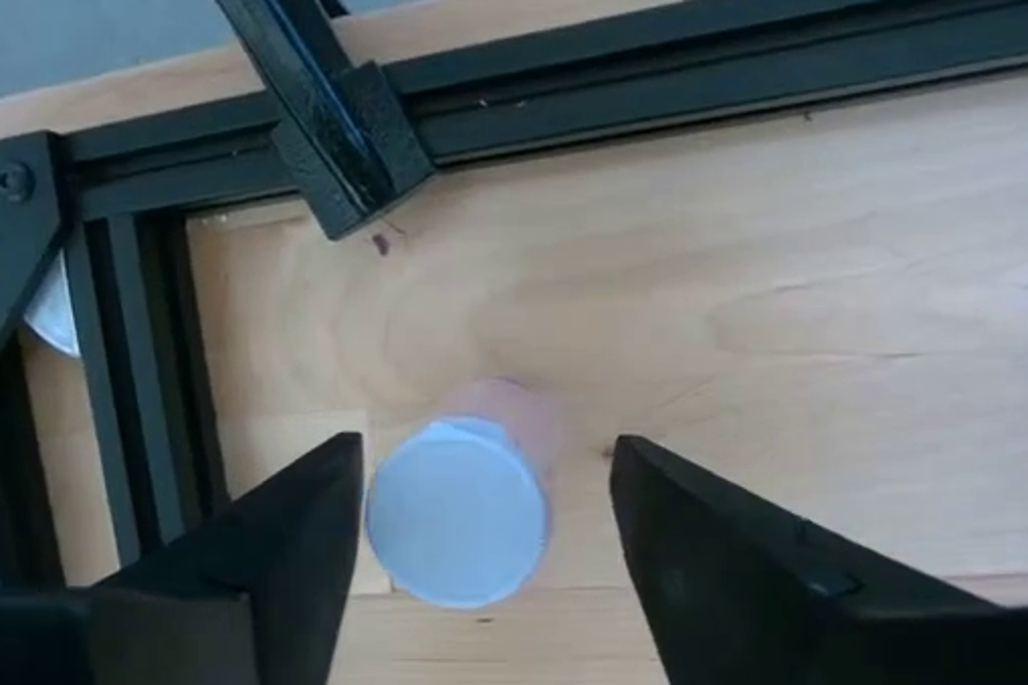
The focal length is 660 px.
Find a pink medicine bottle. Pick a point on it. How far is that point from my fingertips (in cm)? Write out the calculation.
Where the fingertips would meet: at (490, 473), depth ~ 11.0 cm
Pink medicine bottle: at (465, 502), depth ~ 9.0 cm
Forward = object depth - fingertip depth = 9.0 - 11.0 = -2.0 cm
Right of the fingertips ~ -0.5 cm
Down from the fingertips ~ 0.1 cm
Distance = sqrt(forward**2 + right**2 + down**2) = sqrt((-2.0)**2 + (-0.5)**2 + 0.1**2) = 2.1 cm
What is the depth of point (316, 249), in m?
0.153
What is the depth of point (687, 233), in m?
0.136
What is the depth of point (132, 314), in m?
0.146
